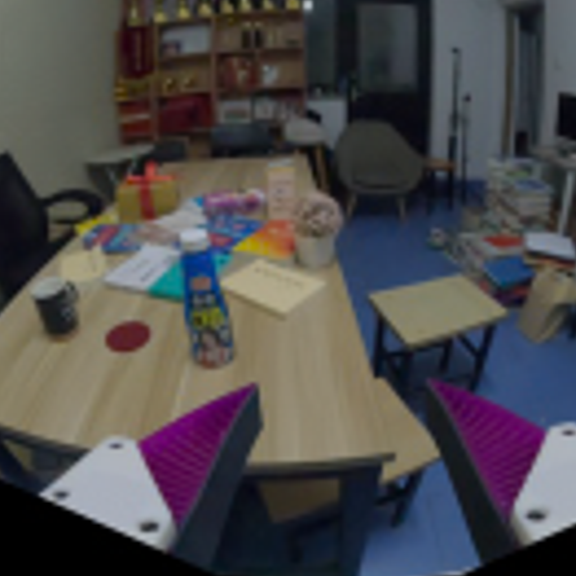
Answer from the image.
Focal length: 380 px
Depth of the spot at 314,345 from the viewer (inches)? 25.2
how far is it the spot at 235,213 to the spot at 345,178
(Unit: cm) 199.7
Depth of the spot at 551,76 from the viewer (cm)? 221.8
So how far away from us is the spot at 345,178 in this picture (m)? 2.972
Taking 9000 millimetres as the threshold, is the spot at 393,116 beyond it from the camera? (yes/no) no
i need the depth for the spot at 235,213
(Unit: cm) 118.7
